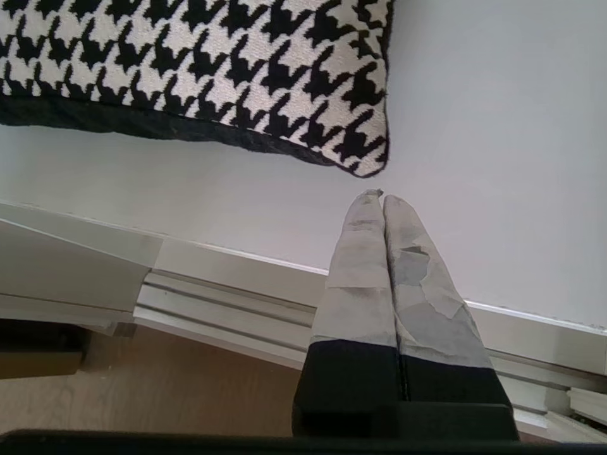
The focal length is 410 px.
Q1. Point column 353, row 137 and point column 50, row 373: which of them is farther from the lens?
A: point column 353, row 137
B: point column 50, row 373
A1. B

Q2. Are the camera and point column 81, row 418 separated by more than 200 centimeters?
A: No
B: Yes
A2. A

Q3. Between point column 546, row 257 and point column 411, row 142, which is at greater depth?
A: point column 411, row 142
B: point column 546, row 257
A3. A

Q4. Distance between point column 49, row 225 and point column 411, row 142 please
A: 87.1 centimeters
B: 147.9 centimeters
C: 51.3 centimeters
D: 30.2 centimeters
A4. C

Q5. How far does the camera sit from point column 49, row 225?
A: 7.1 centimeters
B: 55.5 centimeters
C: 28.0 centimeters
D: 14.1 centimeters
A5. B

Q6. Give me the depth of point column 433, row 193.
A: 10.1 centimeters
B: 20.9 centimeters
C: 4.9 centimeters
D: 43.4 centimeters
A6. B

